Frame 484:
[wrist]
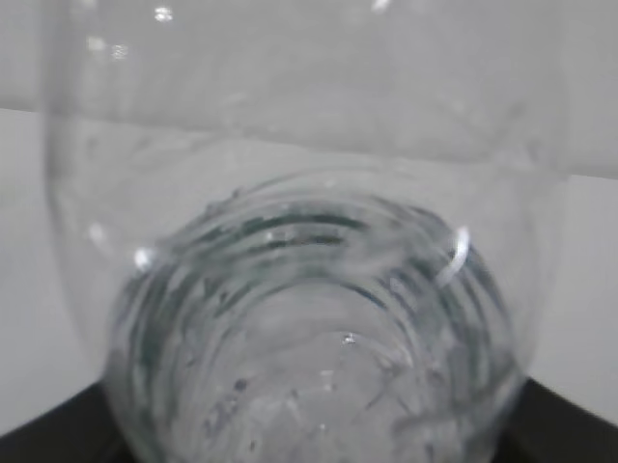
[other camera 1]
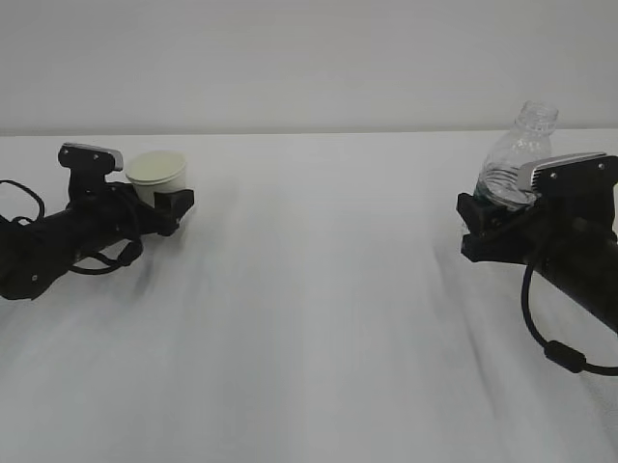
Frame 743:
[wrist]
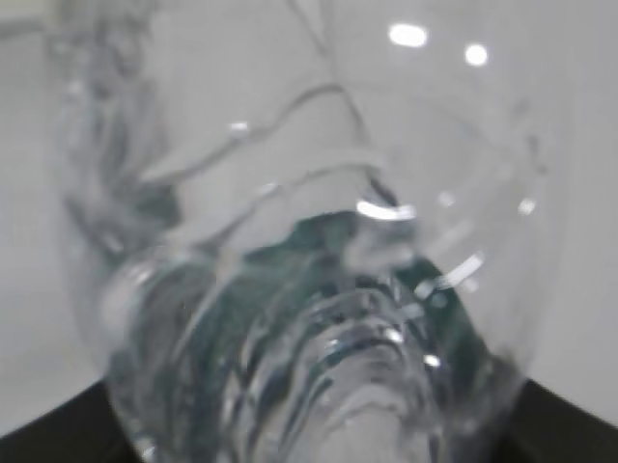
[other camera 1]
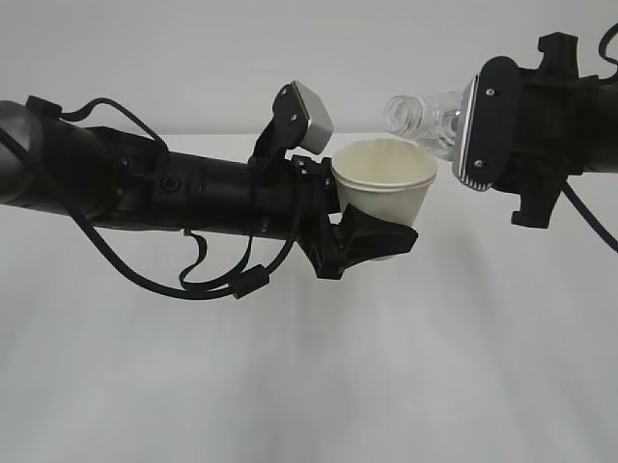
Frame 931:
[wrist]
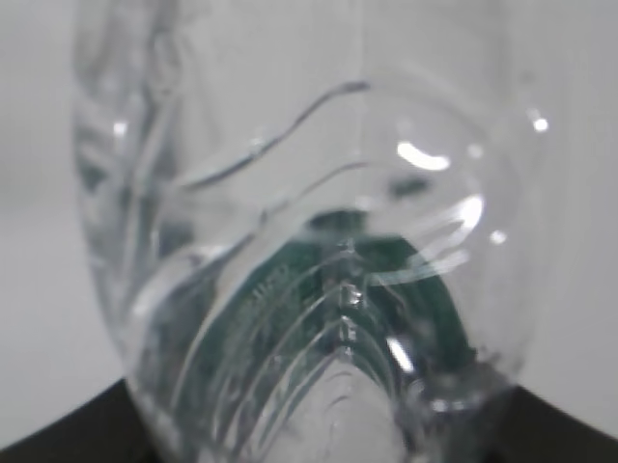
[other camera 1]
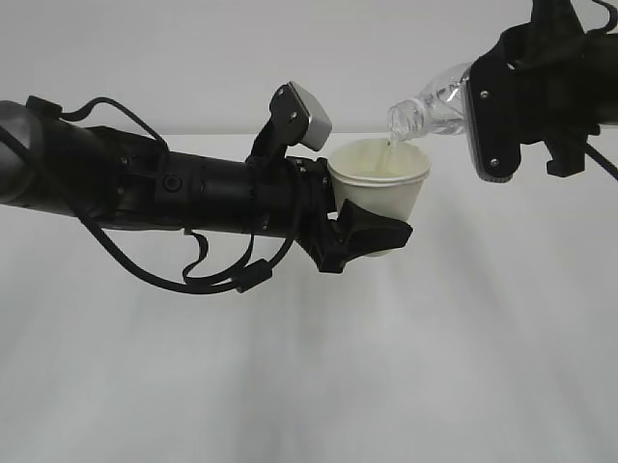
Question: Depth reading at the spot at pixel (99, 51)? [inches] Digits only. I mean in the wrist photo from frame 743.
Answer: 11.3

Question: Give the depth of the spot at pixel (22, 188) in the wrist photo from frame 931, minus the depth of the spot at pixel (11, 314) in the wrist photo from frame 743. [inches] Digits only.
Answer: 2.2

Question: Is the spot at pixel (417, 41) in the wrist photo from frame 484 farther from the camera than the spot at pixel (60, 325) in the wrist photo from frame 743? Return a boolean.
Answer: true

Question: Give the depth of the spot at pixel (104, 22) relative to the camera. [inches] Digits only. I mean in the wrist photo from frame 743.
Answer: 11.4

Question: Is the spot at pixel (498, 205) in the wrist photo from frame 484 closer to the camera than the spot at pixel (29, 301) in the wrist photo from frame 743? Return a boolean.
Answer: false

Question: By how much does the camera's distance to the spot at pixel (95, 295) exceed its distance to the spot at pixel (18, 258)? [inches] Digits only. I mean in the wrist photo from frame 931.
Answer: 2.9

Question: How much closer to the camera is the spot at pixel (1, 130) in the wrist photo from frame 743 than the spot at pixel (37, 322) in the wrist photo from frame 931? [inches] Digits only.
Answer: 3.9

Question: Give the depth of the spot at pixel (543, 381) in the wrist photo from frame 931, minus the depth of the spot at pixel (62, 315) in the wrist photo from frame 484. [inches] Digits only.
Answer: 4.4

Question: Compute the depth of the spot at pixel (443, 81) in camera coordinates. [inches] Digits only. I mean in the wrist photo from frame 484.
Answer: 15.2

